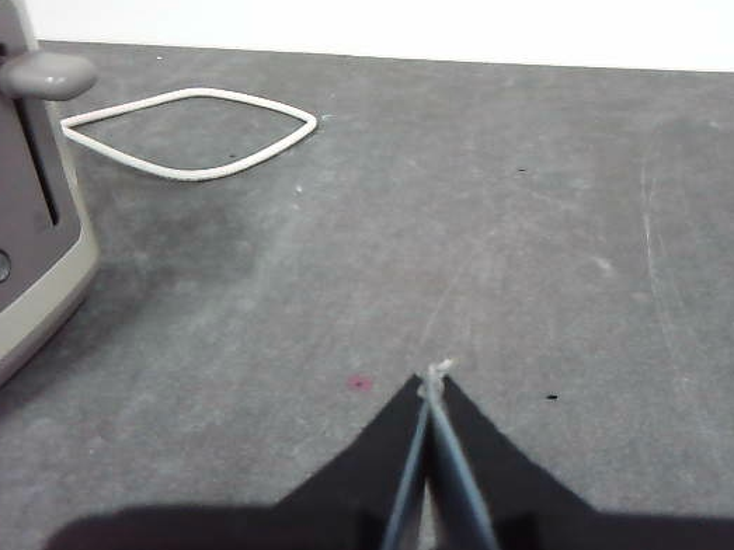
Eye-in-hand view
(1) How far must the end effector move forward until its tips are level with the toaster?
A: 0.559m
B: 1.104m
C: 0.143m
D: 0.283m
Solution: C
